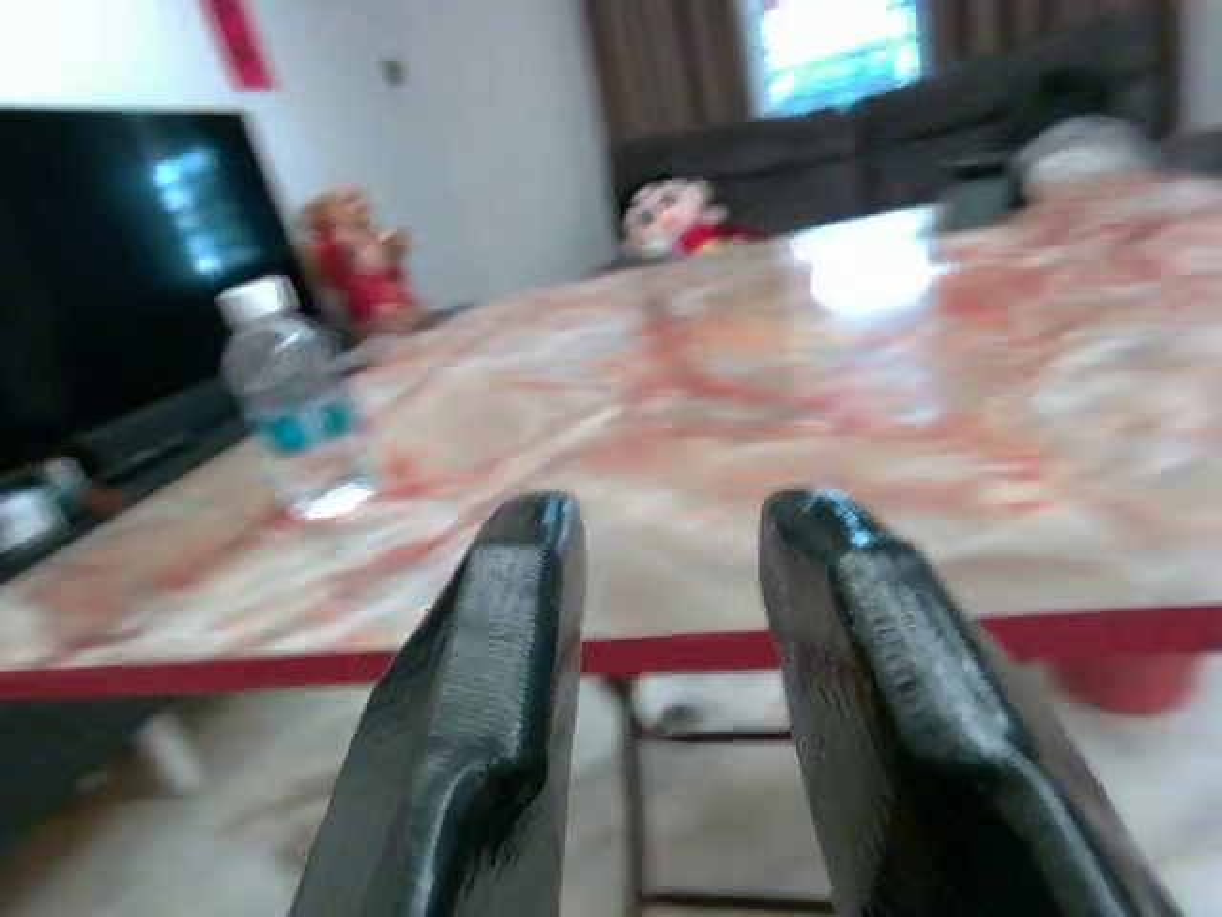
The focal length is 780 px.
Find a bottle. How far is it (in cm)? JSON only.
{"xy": [277, 363], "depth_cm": 43.6}
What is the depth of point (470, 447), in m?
0.487
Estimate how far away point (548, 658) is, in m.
0.063
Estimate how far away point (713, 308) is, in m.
0.709
